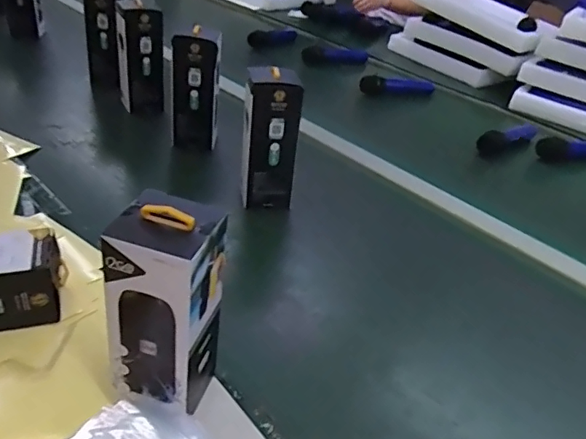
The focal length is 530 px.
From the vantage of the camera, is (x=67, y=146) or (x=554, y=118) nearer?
(x=67, y=146)

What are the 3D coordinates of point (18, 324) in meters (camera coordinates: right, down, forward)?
(-0.283, 0.108, 0.546)

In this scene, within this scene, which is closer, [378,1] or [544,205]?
[544,205]

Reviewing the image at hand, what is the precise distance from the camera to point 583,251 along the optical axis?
1.205m

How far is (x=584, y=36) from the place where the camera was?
1.295 metres

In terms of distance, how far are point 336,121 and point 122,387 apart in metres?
1.323

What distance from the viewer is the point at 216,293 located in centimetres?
47.3

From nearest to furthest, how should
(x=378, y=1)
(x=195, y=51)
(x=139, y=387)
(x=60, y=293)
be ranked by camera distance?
(x=139, y=387) < (x=60, y=293) < (x=195, y=51) < (x=378, y=1)

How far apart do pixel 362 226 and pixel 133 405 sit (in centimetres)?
55.7

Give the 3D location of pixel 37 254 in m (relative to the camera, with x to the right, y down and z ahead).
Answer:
(-0.267, 0.037, 0.553)

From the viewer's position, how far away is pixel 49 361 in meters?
0.521

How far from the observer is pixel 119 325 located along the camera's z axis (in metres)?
0.443

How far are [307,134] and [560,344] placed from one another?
0.570 metres

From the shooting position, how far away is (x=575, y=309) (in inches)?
35.79

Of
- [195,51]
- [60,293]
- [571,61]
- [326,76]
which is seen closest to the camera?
[60,293]

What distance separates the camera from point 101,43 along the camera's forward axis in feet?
3.935

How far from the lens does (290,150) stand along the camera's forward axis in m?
0.806

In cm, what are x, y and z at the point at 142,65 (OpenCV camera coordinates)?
(-30.7, -31.6, 108.0)

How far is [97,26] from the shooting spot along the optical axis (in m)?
1.169

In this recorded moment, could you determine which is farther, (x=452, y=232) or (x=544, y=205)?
(x=544, y=205)

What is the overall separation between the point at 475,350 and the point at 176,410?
2.144ft

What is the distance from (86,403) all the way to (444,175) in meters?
1.147

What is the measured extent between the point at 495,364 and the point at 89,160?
2.636ft
